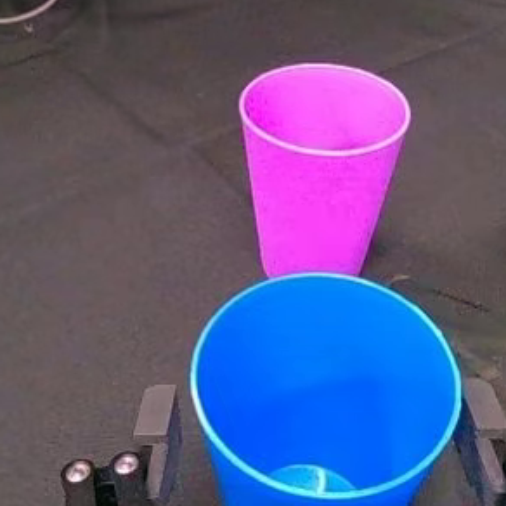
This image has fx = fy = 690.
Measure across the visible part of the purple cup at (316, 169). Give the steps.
Real span ≈ 5.4 cm
Edge pixels: (248, 171), (393, 168)
Span in pixels = √((393 - 248)² + (171 - 168)²) = 145 px
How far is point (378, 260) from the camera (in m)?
0.307
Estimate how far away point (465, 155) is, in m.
0.376
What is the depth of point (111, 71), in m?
0.435
